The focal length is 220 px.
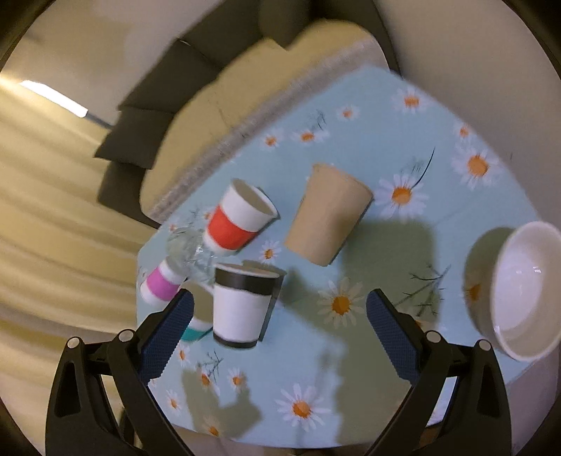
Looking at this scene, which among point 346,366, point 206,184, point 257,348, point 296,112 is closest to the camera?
point 346,366

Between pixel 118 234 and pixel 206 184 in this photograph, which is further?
pixel 118 234

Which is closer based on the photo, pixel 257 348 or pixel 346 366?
pixel 346 366

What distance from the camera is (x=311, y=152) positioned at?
0.975 feet

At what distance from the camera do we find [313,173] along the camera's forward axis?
206mm

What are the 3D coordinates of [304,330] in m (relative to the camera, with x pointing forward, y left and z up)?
(0.222, -0.029, -0.109)

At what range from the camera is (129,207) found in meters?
0.808

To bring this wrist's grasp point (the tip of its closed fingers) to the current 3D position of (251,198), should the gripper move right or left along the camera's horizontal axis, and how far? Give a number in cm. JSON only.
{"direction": "left", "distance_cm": 3.5}

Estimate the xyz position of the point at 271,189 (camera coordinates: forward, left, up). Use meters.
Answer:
(0.320, 0.010, 0.065)

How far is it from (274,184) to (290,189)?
3.3 centimetres

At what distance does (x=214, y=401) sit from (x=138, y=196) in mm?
898

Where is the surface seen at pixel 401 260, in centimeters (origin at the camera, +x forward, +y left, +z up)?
(18.6, -12.2, -2.7)

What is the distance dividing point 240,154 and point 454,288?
408 mm

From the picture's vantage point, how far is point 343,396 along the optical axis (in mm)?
168

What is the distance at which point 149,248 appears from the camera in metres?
0.535

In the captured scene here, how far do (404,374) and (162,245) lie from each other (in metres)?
0.542

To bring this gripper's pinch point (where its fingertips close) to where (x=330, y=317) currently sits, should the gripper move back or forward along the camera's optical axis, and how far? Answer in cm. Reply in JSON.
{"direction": "forward", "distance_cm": 8.1}

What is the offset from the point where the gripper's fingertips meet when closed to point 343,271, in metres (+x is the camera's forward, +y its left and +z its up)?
(0.090, -0.068, -0.004)

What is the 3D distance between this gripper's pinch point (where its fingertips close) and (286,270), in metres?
0.133

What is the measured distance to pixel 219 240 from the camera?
27.9 centimetres

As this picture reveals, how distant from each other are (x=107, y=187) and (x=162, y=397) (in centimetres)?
84.1

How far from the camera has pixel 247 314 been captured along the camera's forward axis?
21.9 cm

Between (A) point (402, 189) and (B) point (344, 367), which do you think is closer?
(B) point (344, 367)

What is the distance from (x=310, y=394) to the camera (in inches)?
7.42

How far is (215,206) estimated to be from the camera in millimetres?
393

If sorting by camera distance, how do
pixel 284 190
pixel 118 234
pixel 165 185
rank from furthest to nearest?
pixel 118 234 → pixel 165 185 → pixel 284 190

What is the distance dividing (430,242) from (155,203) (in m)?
0.925
